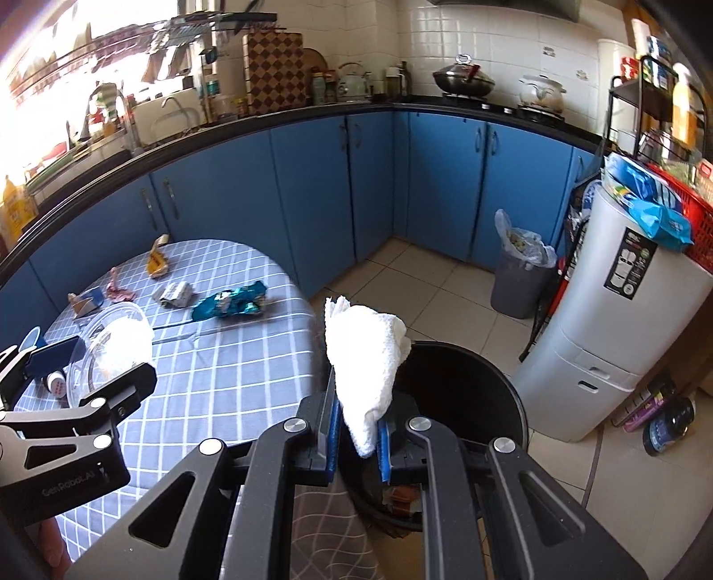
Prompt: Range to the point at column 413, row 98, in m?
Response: 1.366

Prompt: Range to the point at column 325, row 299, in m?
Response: 1.216

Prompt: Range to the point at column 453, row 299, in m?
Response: 1.191

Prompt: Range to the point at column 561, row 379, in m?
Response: 0.558

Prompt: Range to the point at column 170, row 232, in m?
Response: 0.575

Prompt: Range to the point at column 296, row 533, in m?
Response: 0.159

